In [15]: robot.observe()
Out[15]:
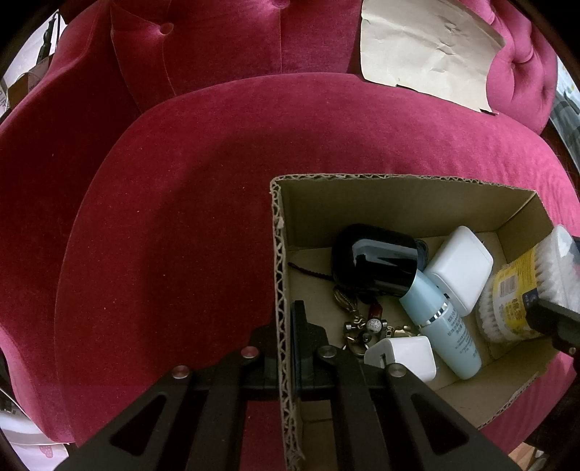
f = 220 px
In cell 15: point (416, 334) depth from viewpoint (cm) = 11
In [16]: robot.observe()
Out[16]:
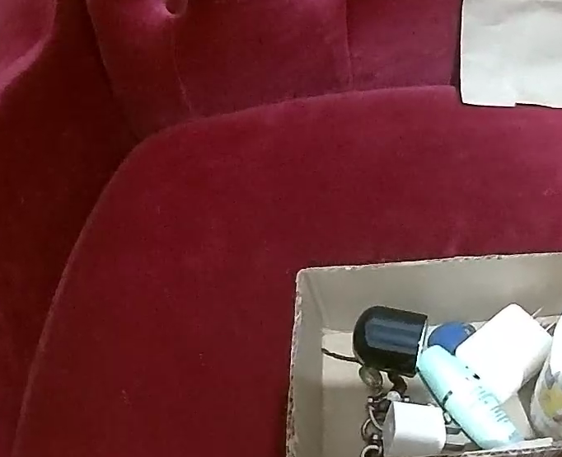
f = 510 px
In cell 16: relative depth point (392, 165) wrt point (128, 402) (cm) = 9
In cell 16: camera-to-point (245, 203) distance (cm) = 46
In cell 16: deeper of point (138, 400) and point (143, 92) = point (143, 92)
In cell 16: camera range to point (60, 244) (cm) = 47
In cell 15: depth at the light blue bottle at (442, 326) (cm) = 10
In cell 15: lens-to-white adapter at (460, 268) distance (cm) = 11
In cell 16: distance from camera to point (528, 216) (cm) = 37
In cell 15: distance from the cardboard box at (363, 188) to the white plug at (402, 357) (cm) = 8
